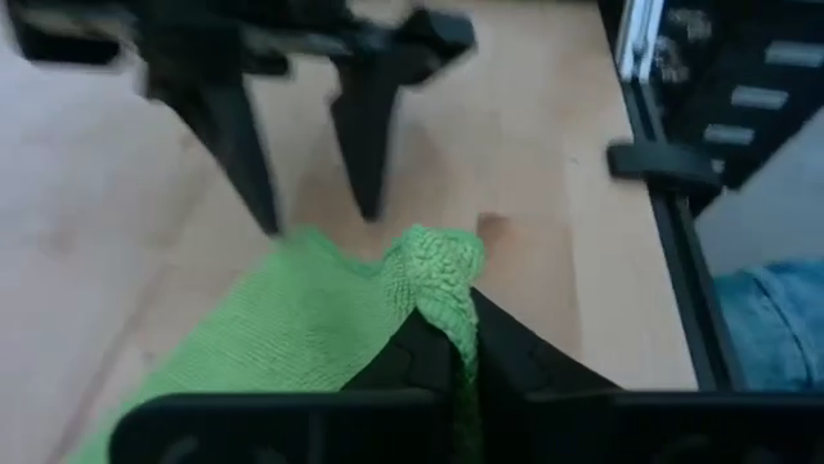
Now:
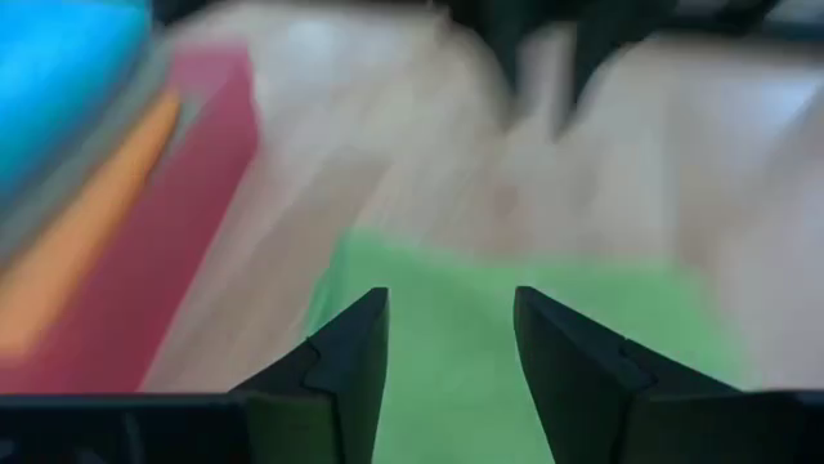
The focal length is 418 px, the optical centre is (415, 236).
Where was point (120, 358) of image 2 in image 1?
out of view
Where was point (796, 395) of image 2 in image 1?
on the gripper
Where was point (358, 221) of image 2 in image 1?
out of view
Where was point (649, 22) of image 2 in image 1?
moved
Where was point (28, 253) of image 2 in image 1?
out of view
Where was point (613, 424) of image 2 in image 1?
on the gripper
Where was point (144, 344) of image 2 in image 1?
out of view
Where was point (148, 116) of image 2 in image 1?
out of view
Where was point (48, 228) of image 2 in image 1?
out of view
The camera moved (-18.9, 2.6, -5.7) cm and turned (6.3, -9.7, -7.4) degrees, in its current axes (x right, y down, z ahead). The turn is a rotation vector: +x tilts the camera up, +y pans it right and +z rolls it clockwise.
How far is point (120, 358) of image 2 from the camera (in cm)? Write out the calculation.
Match in image 1: out of view, so can't triangulate
Estimated depth ≈ 19.3 cm
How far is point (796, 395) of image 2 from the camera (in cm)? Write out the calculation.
Match in image 1: it moves with the camera, so can't triangulate
Estimated depth ≈ 3.6 cm
